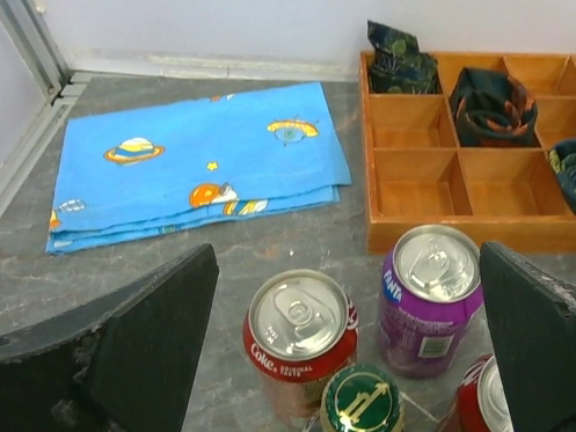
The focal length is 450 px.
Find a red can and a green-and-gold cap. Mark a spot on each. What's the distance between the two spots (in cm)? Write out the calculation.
Red can: pixel (301, 316), depth ≈ 24.3 cm
Green-and-gold cap: pixel (363, 403), depth ≈ 14.5 cm
Difference across the image ≈ 3.1 cm
Depth difference = 24.3 − 14.5 = 9.8 cm
Distance = √(difference across the image² + depth difference²) = √(3.1² + 9.8²) = 10.3 cm
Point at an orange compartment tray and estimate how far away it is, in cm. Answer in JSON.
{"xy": [497, 195], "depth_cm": 45.3}
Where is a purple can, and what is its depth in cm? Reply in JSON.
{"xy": [430, 299], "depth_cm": 25.4}
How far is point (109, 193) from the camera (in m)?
0.433
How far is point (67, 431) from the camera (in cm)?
7.1
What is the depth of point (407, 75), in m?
0.490
